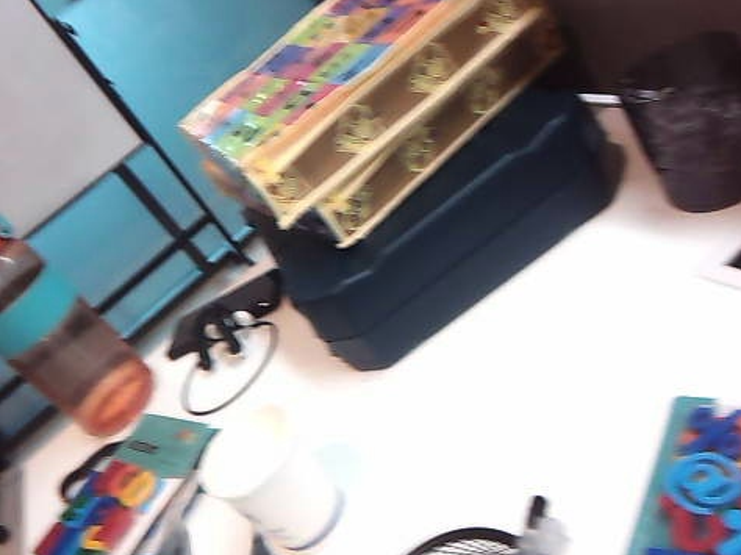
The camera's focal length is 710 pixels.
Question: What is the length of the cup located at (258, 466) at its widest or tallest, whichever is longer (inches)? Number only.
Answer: 3.8

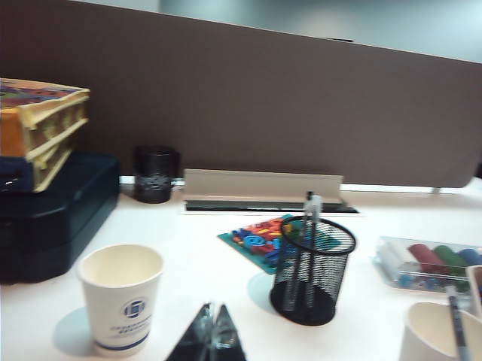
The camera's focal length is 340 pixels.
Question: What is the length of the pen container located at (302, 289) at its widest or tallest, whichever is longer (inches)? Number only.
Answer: 5.0

